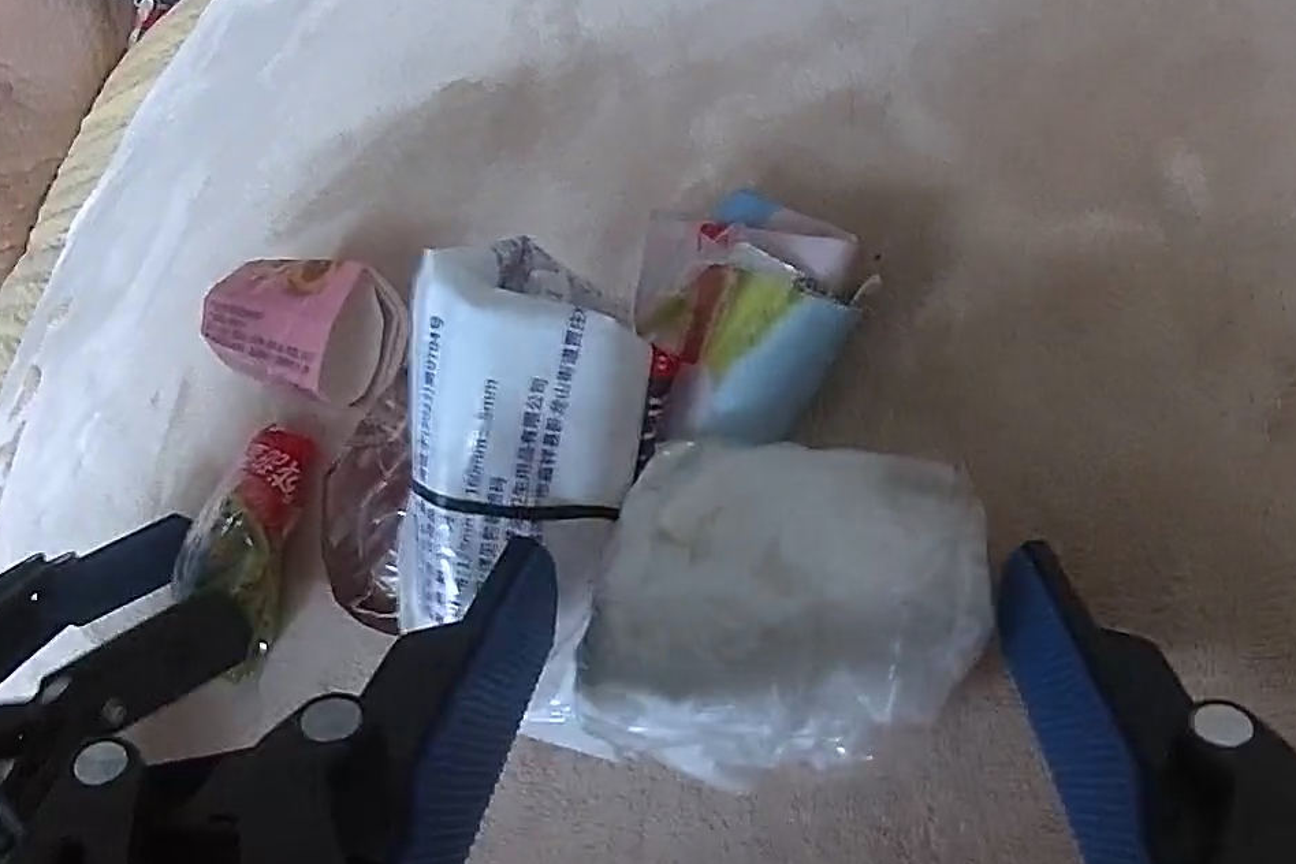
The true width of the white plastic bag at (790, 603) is 5.0 cm.
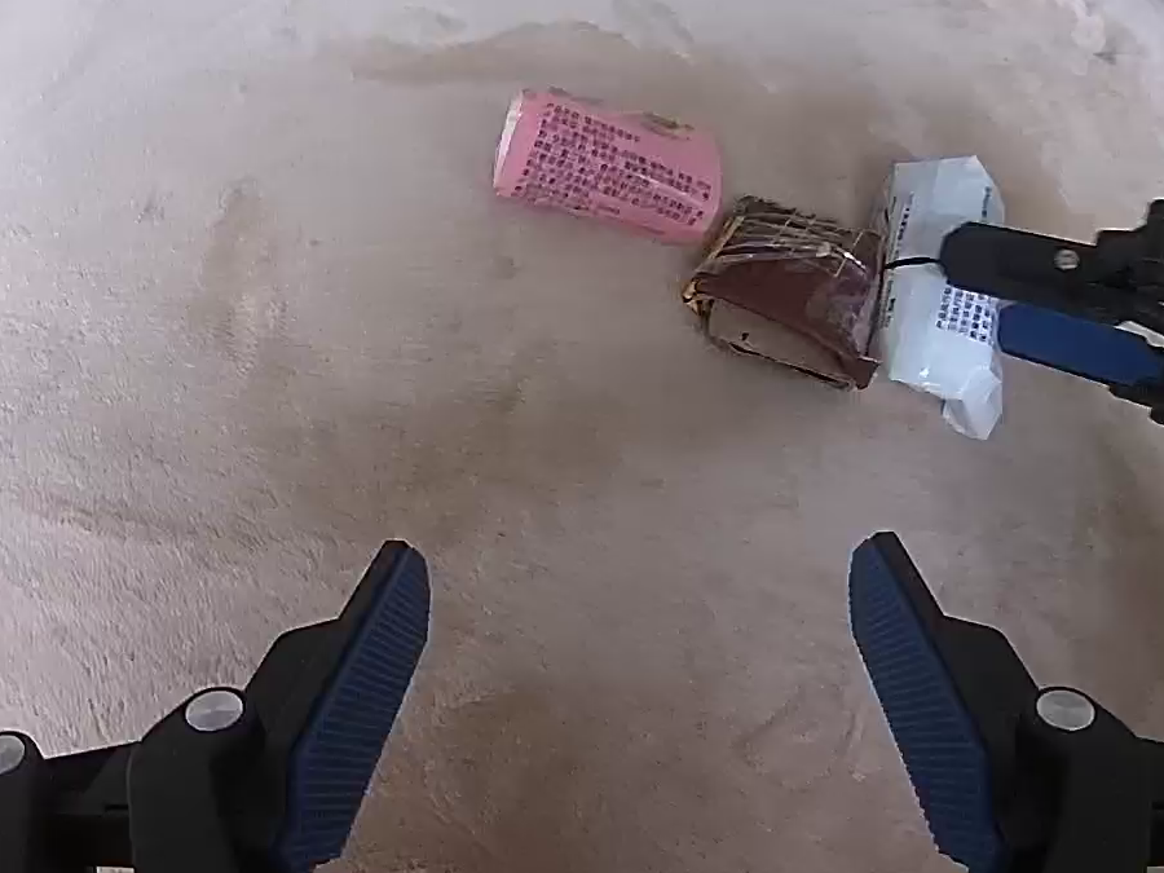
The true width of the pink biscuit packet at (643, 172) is 3.1 cm.
